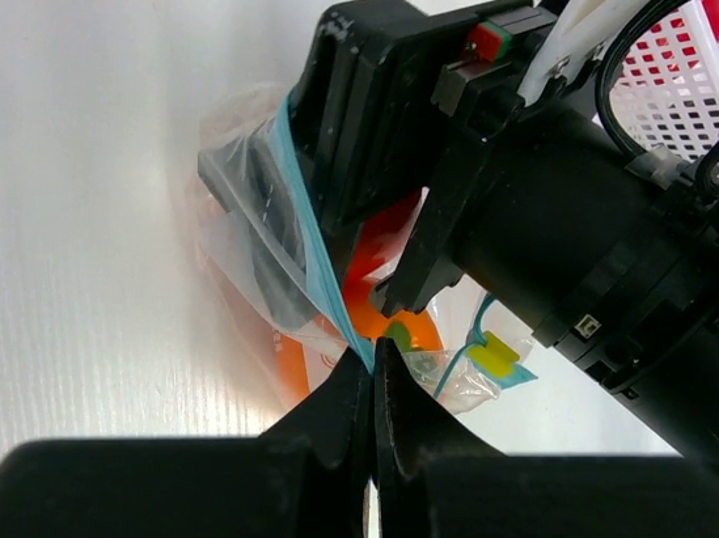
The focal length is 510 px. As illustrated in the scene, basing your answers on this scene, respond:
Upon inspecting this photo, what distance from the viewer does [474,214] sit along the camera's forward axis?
0.459 ft

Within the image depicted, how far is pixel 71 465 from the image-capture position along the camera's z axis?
0.033 meters

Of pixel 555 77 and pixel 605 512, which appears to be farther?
pixel 555 77

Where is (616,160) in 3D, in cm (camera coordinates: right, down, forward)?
(6.7, -2.8, 13.3)

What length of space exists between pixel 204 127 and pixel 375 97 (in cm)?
14.3

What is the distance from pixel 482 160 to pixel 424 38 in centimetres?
3.0

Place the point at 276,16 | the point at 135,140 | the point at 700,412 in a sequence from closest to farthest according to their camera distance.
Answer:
the point at 700,412
the point at 135,140
the point at 276,16

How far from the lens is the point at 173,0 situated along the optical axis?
0.224 meters

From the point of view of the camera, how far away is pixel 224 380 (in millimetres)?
236

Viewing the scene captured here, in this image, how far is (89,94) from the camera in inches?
8.08

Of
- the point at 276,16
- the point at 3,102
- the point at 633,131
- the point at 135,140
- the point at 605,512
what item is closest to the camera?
the point at 605,512

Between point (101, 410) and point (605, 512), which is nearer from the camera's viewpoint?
point (605, 512)

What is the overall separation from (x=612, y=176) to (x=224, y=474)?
127mm

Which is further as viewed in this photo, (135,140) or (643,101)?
(643,101)

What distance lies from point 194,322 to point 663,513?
21.9cm

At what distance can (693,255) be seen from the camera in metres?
0.120

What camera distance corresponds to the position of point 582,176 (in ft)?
0.430

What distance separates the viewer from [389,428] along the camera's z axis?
8.2 centimetres

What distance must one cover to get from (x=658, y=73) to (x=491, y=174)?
11.70 inches

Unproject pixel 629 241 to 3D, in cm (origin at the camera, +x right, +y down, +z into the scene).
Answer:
(6.6, -0.7, 12.4)

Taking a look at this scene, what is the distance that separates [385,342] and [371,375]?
0.089ft

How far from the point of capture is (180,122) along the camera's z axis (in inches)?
8.87

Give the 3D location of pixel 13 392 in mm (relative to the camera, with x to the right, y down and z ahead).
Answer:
(-129, 46, 189)
